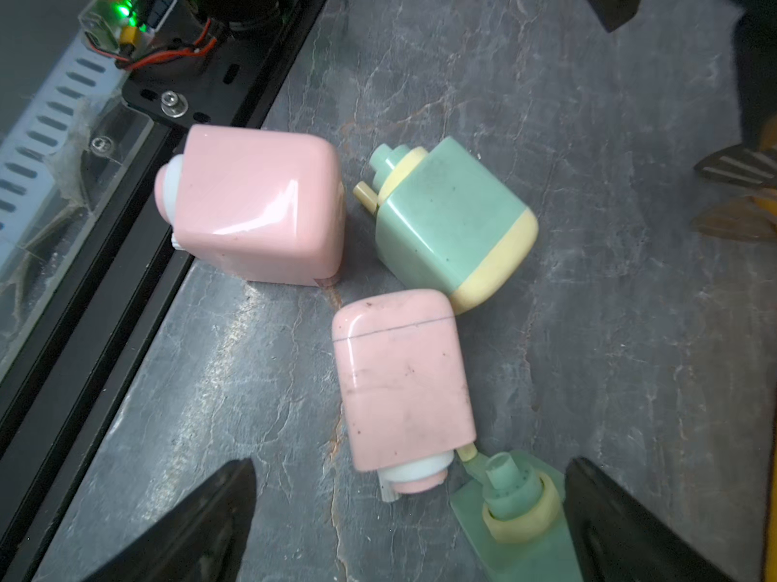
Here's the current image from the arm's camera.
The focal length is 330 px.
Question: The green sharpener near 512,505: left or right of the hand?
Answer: right

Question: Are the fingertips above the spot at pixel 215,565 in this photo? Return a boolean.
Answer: true

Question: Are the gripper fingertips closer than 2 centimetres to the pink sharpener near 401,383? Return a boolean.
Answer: false

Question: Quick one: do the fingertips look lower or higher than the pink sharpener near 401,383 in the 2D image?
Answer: lower

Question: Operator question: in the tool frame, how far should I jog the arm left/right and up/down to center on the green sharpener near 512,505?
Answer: right by 1.7 inches, then down by 2.0 inches

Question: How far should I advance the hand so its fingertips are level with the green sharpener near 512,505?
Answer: 0.9 inches

